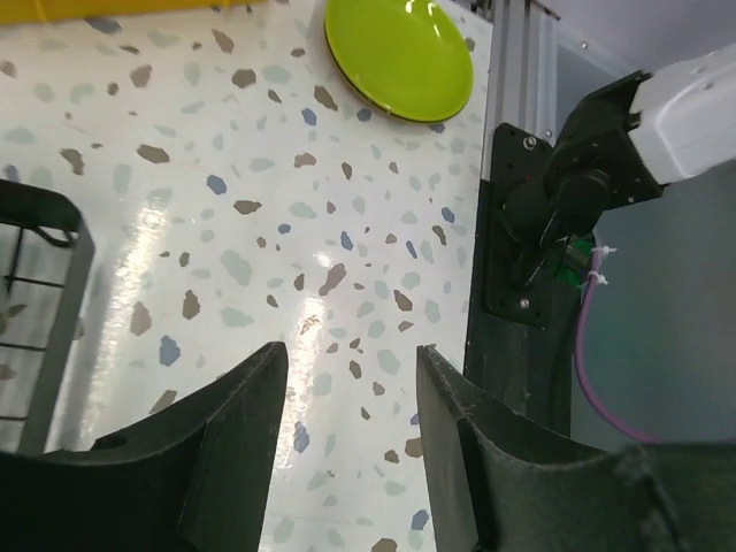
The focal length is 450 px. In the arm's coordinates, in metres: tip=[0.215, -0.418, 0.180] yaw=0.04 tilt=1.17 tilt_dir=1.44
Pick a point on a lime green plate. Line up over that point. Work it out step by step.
Lime green plate: pixel (399, 51)
Spot straight below the gripper: (262, 384)
Gap right in the image ~ 0.100 m
Gap up in the image ~ 0.304 m
Image right, in the arm's axes = (cos(yaw), sin(yaw)) = (cos(0.04), sin(0.04)) = (0.999, 0.040)
Image up, in the arm's axes = (-sin(yaw), cos(yaw)) = (-0.040, 0.999)
Move = gap right * image right + gap up * image up = 0.100 * (0.999, 0.040) + 0.304 * (-0.040, 0.999) = (0.088, 0.308) m
Goal = tip + move = (0.215, -0.418) + (0.088, 0.308) = (0.303, -0.110) m
Length of the move = sqrt(0.088**2 + 0.308**2) = 0.320 m
Already lined up (within 0.02 m)? 0.320 >= 0.02, so no
